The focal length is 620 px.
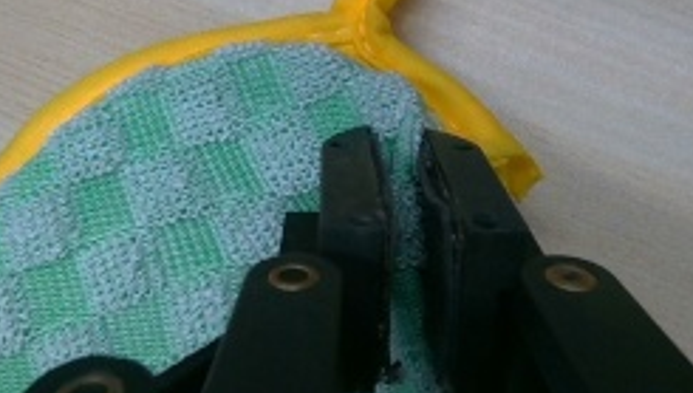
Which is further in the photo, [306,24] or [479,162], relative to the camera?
[306,24]

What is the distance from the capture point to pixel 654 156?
126 millimetres

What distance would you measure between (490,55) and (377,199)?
0.220 feet

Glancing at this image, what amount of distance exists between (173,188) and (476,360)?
5.0 cm

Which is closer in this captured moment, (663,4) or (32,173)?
(32,173)

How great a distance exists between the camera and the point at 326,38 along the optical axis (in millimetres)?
115

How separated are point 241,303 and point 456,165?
37mm

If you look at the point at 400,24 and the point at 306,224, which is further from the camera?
the point at 400,24

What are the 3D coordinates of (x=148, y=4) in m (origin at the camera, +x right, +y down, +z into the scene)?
(-0.049, -0.048, 0.148)

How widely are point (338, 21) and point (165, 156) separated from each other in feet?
0.14

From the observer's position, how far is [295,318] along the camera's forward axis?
0.07 metres

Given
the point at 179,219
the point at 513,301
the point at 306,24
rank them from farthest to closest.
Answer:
1. the point at 306,24
2. the point at 179,219
3. the point at 513,301

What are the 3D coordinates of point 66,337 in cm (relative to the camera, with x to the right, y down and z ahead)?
(-4.1, 2.0, 9.1)

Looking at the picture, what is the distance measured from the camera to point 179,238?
3.64 inches

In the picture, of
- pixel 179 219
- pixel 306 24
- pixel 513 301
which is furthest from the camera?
pixel 306 24

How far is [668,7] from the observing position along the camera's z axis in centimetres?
12.9

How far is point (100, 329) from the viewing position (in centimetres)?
9.1

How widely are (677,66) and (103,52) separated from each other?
13.1 cm

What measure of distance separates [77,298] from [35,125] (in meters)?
0.07

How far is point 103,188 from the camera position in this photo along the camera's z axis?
0.310ft

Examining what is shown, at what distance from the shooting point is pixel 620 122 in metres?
0.13

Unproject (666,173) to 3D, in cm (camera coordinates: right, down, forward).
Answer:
(6.5, -0.5, 12.5)

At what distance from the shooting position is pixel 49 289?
9.2 centimetres
